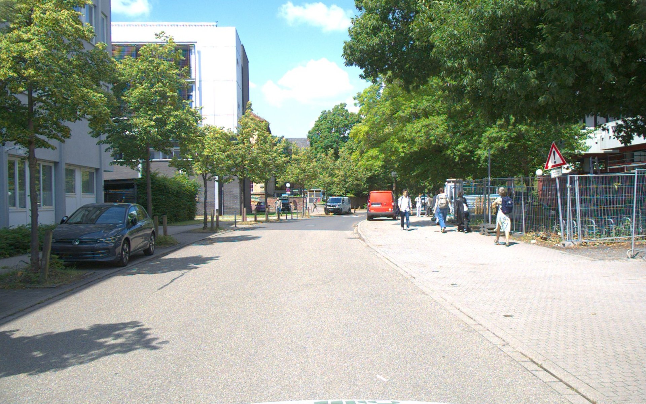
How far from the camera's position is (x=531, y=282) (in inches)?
372

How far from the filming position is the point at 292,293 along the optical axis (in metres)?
8.85

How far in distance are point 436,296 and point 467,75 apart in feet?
35.0

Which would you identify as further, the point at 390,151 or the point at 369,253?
the point at 390,151

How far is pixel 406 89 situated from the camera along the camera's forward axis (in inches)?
947

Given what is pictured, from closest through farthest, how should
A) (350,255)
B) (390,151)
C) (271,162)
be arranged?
(350,255), (271,162), (390,151)

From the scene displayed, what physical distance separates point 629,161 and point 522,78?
3638cm

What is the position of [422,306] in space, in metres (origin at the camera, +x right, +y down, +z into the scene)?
(1.35, 1.48, 7.79)

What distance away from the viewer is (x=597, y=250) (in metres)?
14.3

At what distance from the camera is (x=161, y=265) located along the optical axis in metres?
13.1

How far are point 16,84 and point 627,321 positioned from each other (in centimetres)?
1126

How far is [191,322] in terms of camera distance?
22.4ft

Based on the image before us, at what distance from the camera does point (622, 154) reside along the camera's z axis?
5551cm

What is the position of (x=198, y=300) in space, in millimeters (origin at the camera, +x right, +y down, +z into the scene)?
(-1957, 1457, 8149)

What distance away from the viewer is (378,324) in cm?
675

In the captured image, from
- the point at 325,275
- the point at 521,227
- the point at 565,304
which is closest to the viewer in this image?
the point at 565,304

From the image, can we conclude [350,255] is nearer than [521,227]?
Yes

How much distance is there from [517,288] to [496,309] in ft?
5.67

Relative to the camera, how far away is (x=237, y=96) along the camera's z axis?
52433mm

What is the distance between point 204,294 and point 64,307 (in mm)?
2056

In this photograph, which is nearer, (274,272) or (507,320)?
(507,320)

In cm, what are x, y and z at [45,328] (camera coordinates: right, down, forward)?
(-354, 155, 680)

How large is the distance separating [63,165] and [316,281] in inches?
690
